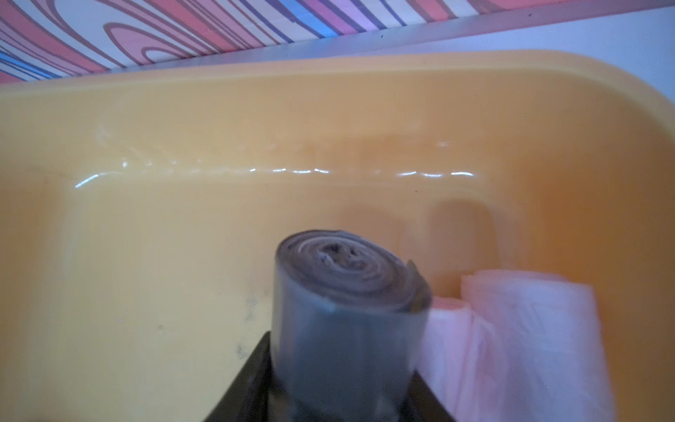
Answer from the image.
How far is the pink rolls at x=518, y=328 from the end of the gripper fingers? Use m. Close to 0.08m.
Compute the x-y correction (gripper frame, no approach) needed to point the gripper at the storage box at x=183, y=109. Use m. Shift 0.08m to the left and 0.08m up.
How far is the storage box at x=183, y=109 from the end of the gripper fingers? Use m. Close to 0.13m.
